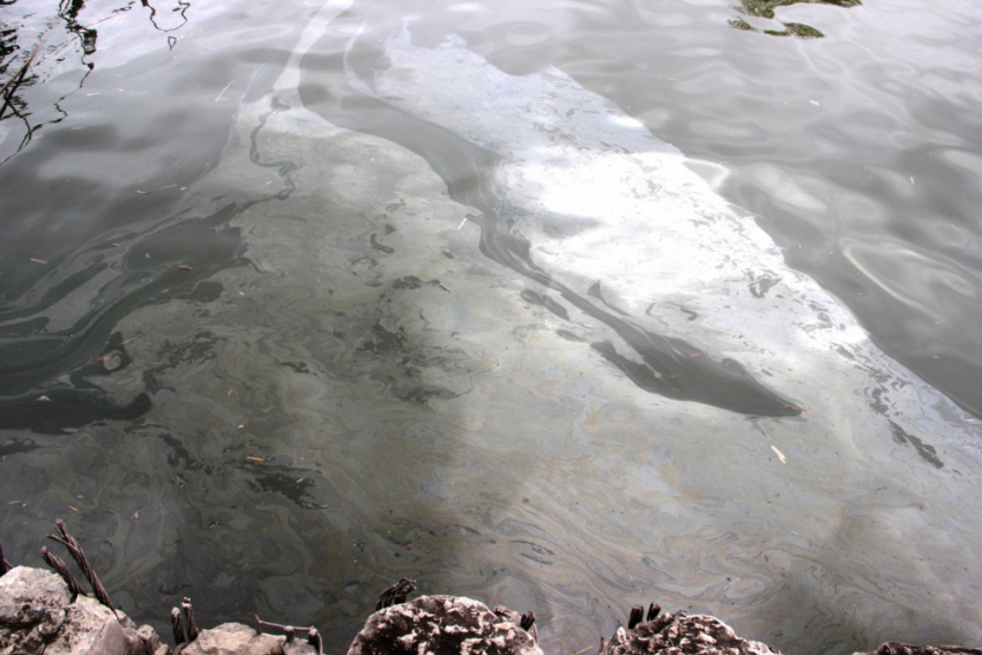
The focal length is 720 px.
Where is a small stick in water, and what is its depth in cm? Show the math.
Position in the image: (81, 563)
Edge pixels: (54, 521), (118, 617)
Apparent size = √((118 − 54)² + (617 − 521)²) = 115 px
Real size ≈ 18.0 cm
Depth = focal length × real size ÷ apparent size = 720 × 18.0 ÷ 115 = 112.7 cm
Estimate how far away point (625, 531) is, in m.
1.484
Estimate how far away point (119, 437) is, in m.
1.588
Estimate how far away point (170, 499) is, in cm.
148.0
